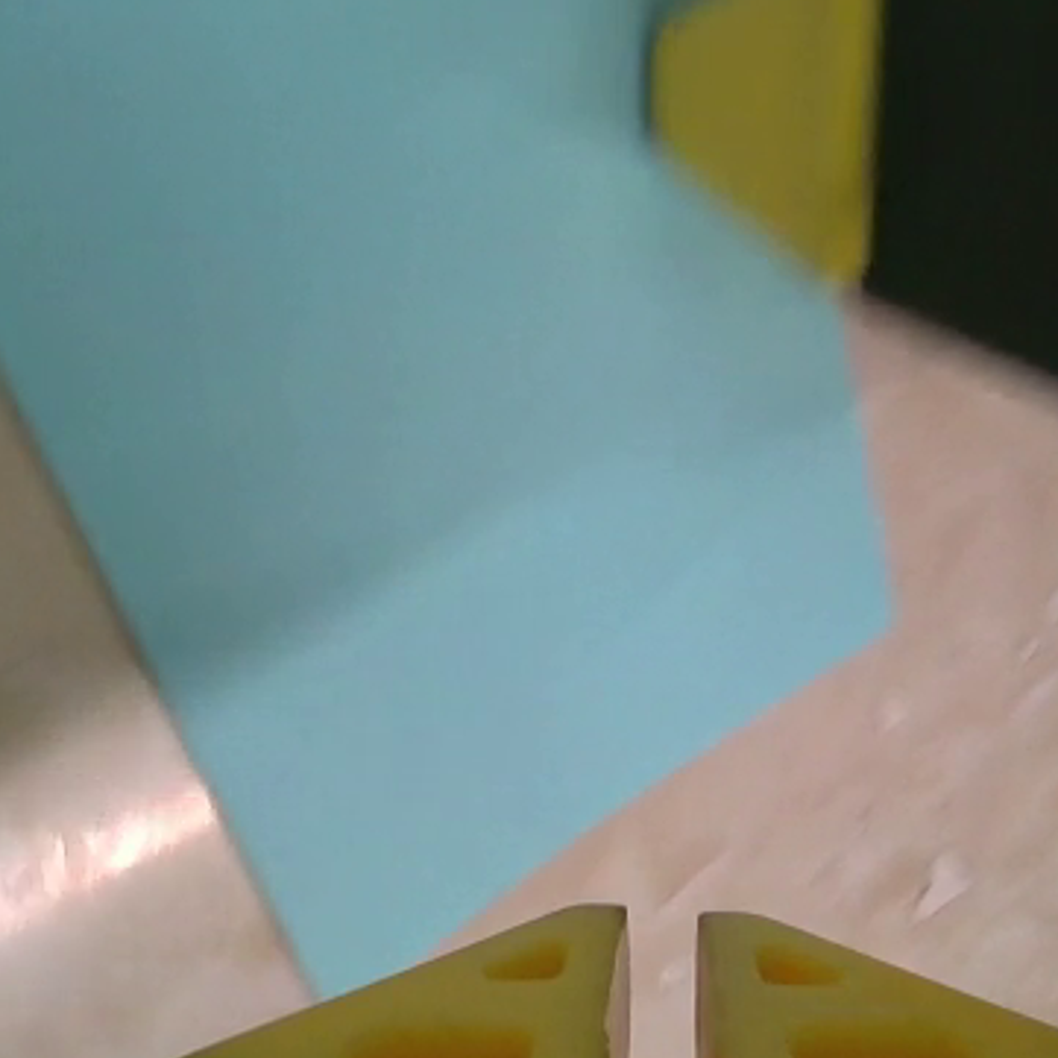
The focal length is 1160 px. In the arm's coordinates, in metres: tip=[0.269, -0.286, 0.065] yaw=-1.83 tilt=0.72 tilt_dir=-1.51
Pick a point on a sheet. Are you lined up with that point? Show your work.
Sheet: pixel (382, 335)
Where the gripper would land, going straight down: (374, 762)
Error right in the image ≈ 0.004 m
Error up in the image ≈ 0.048 m
Image right, in the arm's axes = (cos(yaw), sin(yaw)) = (cos(-1.83), sin(-1.83)) = (-0.256, -0.967)
Image up, in the arm's axes = (-sin(yaw), cos(yaw)) = (0.967, -0.256)
Move = error right · image right + error up · image up = 0.004 · (-0.256, -0.967) + 0.048 · (0.967, -0.256) = (0.045, -0.016) m
New position = tip + move = (0.269, -0.286) + (0.045, -0.016) = (0.314, -0.302) m
Length of the move = √(0.045² + (-0.016)²) = 0.048 m
Lined up (within 0.02 m)? 0.048 ≥ 0.02, so no
